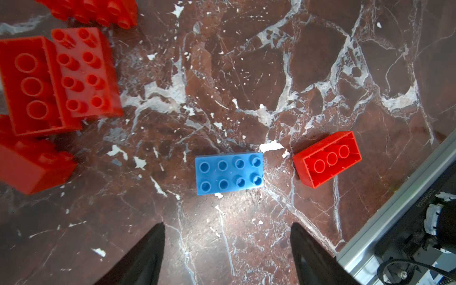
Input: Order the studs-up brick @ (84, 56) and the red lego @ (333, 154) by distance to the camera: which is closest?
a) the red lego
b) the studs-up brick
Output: b
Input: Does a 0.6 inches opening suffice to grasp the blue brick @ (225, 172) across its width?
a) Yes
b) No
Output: b
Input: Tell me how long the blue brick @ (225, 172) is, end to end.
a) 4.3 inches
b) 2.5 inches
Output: b
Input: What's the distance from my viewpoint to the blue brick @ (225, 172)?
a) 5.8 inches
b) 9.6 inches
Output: a
